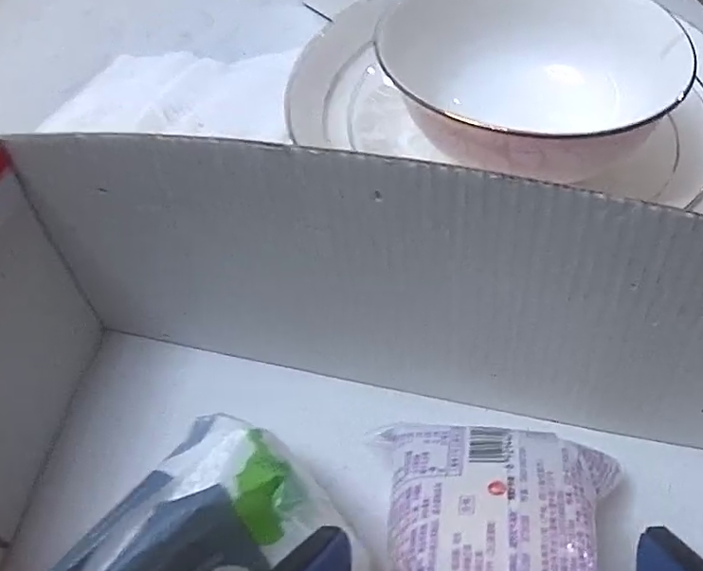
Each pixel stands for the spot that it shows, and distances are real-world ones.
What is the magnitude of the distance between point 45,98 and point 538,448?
386 mm

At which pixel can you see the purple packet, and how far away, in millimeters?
(498, 536), 165 millimeters

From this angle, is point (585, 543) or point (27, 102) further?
point (27, 102)

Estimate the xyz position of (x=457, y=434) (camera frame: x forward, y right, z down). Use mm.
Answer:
(201, 30, 43)

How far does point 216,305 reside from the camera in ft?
0.805

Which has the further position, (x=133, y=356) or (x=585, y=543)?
(x=133, y=356)

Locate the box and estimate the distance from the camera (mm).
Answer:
(418, 261), 195 mm

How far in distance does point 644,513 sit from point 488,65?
18.2 centimetres

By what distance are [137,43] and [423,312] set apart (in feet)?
1.103

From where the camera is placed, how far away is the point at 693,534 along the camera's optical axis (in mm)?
203

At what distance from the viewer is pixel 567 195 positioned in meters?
0.160

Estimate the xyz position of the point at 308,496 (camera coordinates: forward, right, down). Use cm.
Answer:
(18.2, -1.3, 5.5)

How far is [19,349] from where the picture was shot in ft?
0.775

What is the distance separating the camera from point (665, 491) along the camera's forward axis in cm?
21.3

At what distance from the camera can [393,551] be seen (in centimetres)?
17.0

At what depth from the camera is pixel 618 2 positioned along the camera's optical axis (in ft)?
0.832

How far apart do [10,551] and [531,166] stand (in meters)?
0.233

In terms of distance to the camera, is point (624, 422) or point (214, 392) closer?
point (624, 422)

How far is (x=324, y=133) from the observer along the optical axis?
0.287 meters
